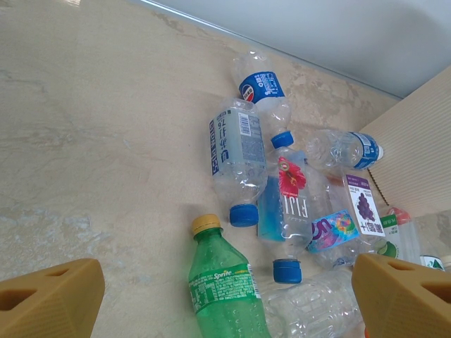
Query: Left or right in the image: which way should the blue cap located at <243, 215> be moved to line up with the gripper?
Result: Left
Query: If the gripper travels 37 cm the way it's pointing, do its fingertips stop short of the point level with the blue cap located at <243, 215>? Yes or no?
Result: No
Query: I need the image direction: is the green bottle located at <227, 304> up or down from the blue cap located at <243, 215> in this shot?
Result: Down
